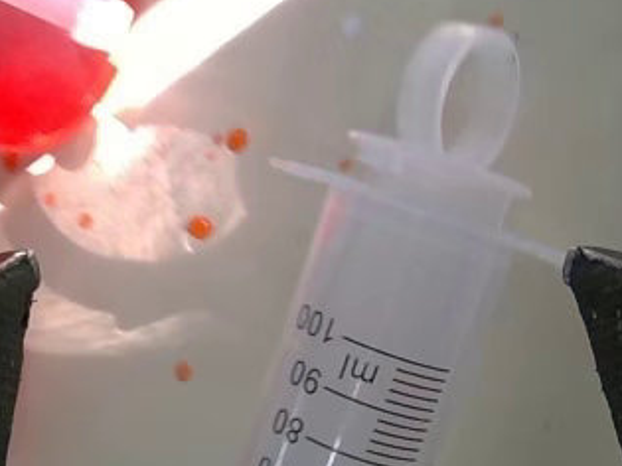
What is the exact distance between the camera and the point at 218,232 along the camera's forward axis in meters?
0.199

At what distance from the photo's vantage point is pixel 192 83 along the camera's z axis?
213 mm

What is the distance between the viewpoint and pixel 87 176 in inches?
8.88

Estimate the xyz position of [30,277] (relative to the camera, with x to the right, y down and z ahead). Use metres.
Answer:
(-0.036, 0.006, 0.098)

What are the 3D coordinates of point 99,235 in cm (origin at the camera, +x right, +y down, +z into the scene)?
(-6.1, 0.1, 22.0)

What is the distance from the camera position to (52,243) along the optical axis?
0.751ft

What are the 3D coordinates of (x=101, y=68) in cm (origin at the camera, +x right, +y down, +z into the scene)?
(-5.7, -4.5, 20.9)

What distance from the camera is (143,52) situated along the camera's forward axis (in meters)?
0.221

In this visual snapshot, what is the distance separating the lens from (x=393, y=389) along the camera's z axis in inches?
5.00

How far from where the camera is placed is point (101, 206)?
222mm

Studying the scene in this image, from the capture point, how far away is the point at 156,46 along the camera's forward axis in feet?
0.719

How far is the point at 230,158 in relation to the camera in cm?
20.1
